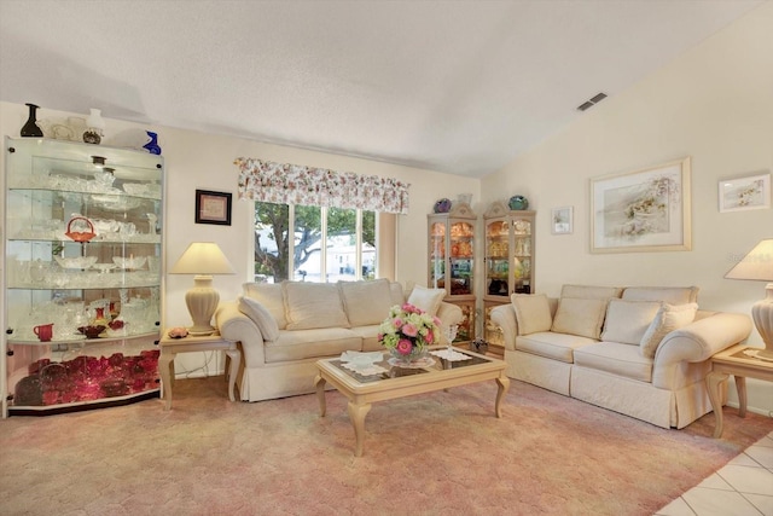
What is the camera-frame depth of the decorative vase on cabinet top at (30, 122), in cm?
285.4
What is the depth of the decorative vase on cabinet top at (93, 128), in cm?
300.8
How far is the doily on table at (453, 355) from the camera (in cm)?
292.7
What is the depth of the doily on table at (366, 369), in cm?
253.3
